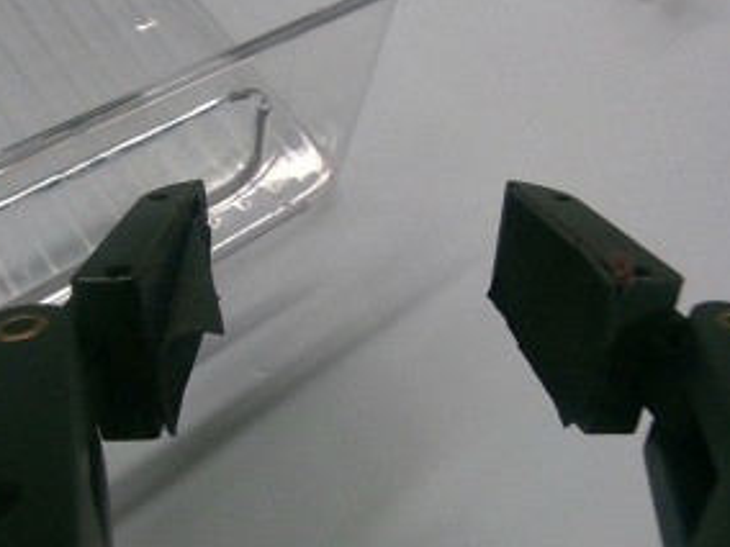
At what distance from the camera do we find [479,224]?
17.7cm

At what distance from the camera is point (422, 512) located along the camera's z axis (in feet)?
0.468

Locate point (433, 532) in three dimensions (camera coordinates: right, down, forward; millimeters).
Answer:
(17, 64, 141)

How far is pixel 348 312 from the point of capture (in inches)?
6.18

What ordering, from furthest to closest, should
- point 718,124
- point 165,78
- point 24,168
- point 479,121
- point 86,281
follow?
point 718,124 → point 479,121 → point 165,78 → point 24,168 → point 86,281

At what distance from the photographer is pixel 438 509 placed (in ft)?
0.471

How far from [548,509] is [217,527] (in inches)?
3.34

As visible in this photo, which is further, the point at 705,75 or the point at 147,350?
the point at 705,75

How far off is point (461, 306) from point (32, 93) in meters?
0.142

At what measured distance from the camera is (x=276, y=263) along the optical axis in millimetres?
157

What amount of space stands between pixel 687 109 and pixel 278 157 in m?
0.156

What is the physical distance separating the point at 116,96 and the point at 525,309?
0.444ft

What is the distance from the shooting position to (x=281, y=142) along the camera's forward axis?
0.562ft

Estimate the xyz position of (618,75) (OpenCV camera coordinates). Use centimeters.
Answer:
(9.5, -7.4, 21.4)

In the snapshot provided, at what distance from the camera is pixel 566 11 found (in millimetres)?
221

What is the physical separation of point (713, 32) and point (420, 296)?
0.585ft

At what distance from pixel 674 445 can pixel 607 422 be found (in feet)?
0.048

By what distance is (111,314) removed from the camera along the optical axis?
0.075m

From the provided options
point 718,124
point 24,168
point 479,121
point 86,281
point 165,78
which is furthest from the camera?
point 718,124

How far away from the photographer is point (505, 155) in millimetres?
189

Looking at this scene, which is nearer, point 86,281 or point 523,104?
point 86,281

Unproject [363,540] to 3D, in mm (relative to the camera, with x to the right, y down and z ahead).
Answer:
(-1, 65, 137)

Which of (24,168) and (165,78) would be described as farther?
(165,78)
